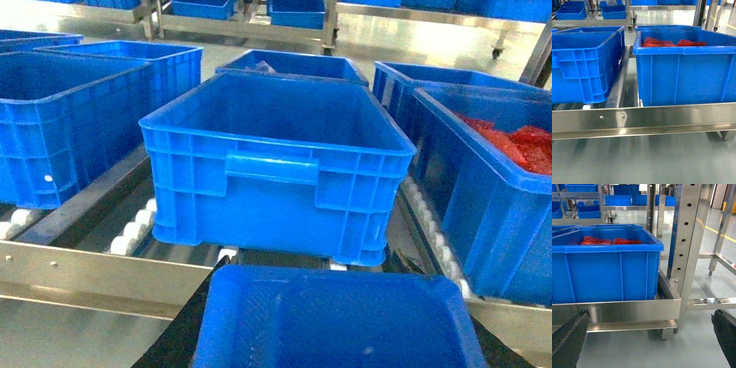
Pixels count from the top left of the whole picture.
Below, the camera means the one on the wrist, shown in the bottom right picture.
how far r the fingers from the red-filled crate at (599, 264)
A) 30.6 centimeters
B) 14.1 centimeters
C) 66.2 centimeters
A
